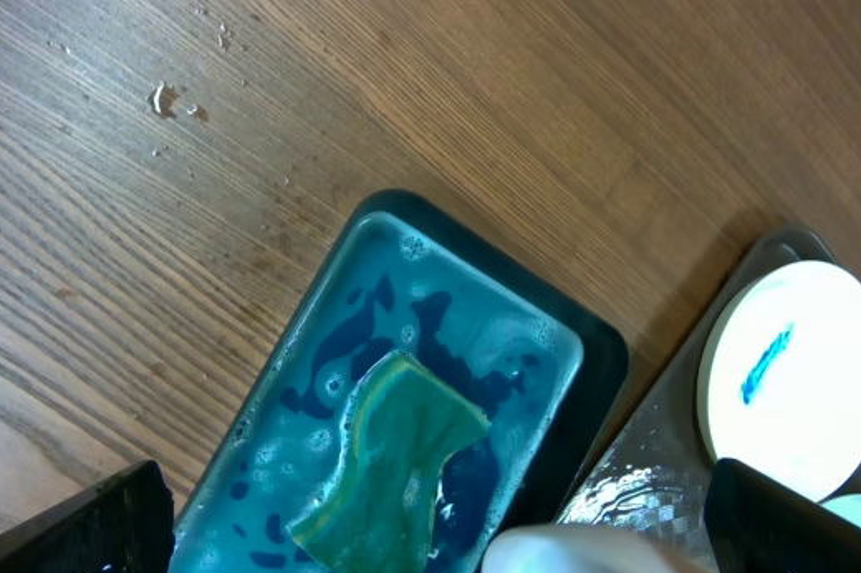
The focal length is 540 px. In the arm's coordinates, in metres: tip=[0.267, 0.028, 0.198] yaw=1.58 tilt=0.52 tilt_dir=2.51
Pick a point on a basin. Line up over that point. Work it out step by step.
Basin: at (307, 358)
Spot straight below the gripper: (314, 343)
Error right in the picture ≈ -0.004 m
Error up in the picture ≈ -0.008 m
Picture right, in the arm's axes = (cos(yaw), sin(yaw)) = (cos(1.58), sin(1.58)) = (-0.009, 1.000)
Picture up, in the arm's axes = (-sin(yaw), cos(yaw)) = (-1.000, -0.009)
Move = error right × picture right + error up × picture up = -0.004 × (-0.009, 1.000) + (-0.008) × (-1.000, -0.009) = (0.008, -0.004) m
Target = tip + move = (0.267, 0.028) + (0.008, -0.004) = (0.275, 0.024) m
Distance to move = √(0.008² + (-0.004)²) = 0.009 m
Lined up to begin with (within 0.02 m)? 0.009 < 0.02, so yes
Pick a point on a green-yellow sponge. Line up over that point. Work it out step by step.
Green-yellow sponge: at (389, 472)
Spot straight below the gripper: (314, 343)
Error right in the picture ≈ 0.035 m
Error up in the picture ≈ -0.067 m
Picture right, in the arm's axes = (cos(yaw), sin(yaw)) = (cos(1.58), sin(1.58)) = (-0.009, 1.000)
Picture up, in the arm's axes = (-sin(yaw), cos(yaw)) = (-1.000, -0.009)
Move = error right × picture right + error up × picture up = 0.035 × (-0.009, 1.000) + (-0.067) × (-1.000, -0.009) = (0.067, 0.036) m
Target = tip + move = (0.267, 0.028) + (0.067, 0.036) = (0.334, 0.064) m
Distance to move = √(0.067² + 0.036²) = 0.076 m
Lined up to begin with (within 0.02 m)? 0.076 ≥ 0.02, so no
